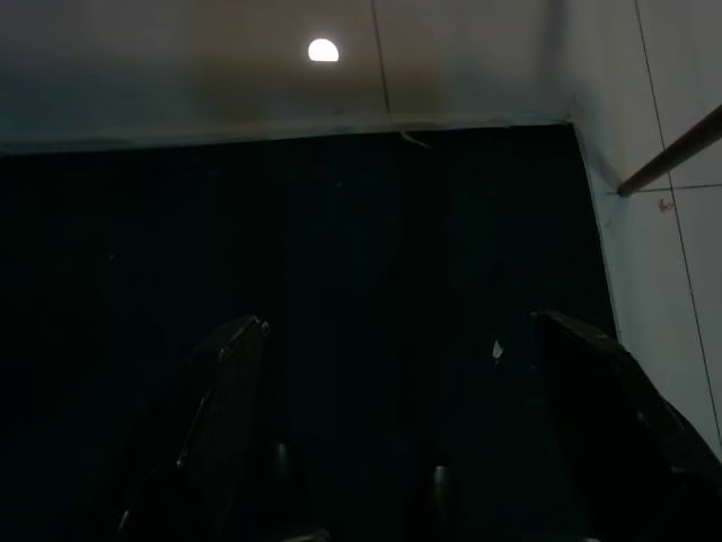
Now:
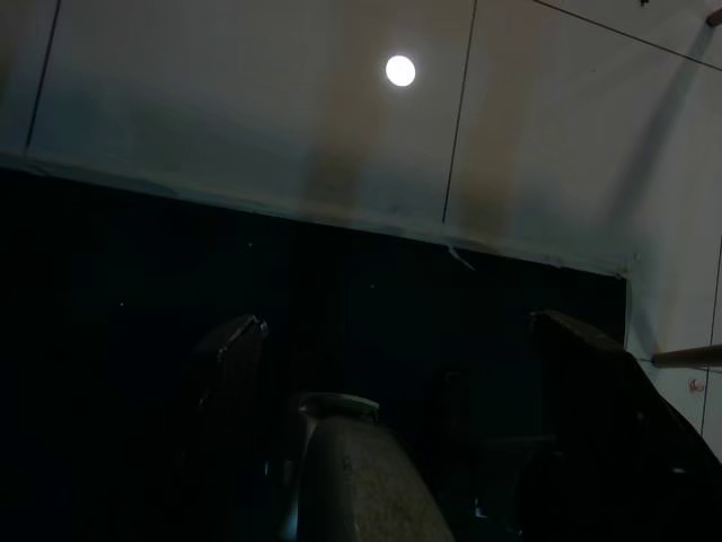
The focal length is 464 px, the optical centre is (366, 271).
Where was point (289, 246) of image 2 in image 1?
[253, 167]
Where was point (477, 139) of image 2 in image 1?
[397, 31]
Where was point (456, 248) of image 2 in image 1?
[408, 132]
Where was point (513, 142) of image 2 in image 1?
[431, 26]
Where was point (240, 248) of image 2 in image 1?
[210, 179]
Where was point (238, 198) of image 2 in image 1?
[194, 135]
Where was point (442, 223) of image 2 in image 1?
[388, 112]
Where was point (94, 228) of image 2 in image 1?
[71, 193]
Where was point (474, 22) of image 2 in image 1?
out of view
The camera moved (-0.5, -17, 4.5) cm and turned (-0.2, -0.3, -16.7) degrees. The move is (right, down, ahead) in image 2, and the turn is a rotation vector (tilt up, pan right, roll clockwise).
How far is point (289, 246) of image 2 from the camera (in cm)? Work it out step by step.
Match in image 1: (253, 167)
Lens distortion: small
Corrected for the turn = (253, 167) rotated by (0.2, 0.3, 16.7) degrees = (290, 138)
Disparity in y = 138 - 246 = -108 px
Pixels from centre = 138 - 271 = -133 px
Depth = (focal length × move down - pixels from centre × move ahead) / disparity = (464 × (-17) - (-133) × 4.5) / (-108) = (-7888 - (-598.5)) / (-108) = -7289.5 / (-108) = 67.5 cm
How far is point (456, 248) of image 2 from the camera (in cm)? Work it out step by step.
Match in image 1: (408, 132)
Lens distortion: small
Corrected for the turn = (408, 132) rotated by (0.2, 0.3, 16.7) degrees = (449, 148)
Disparity in y = 148 - 248 = -100 px
Pixels from centre = 148 - 271 = -123 px
Depth = (focal length × move down - pixels from centre × move ahead) / disparity = (464 × (-17) - (-123) × 4.5) / (-100) = (-7888 - (-553.5)) / (-100) = -7334.5 / (-100) = 73.3 cm
